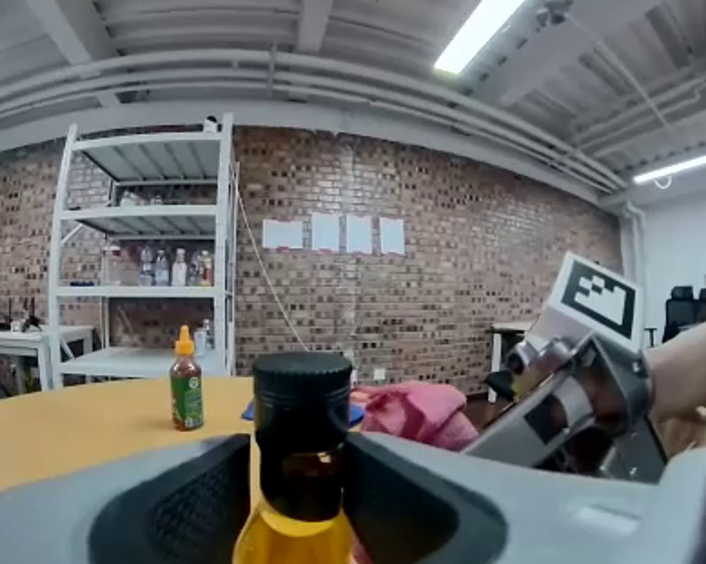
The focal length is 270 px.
(1) Taking 3ft as the threshold, is point (167, 334) beyond it from the camera? Yes or no?
Solution: Yes.
(2) camera distance: point (48, 316) less than point (385, 109)? Yes or no?
Solution: Yes.
(3) What distance is point (480, 73) from the camera at? [feet]
Solution: Roughly 7.2ft.
(4) Judging by depth only, is point (480, 182) nearer to the viewer than point (235, 98)? Yes or no?
Solution: No.
(5) Kindly provide the distance between point (398, 314) and point (167, 334). [feet]
Solution: Roughly 5.9ft.
(6) distance camera point (398, 314)
[feet]
Solution: Roughly 7.5ft.
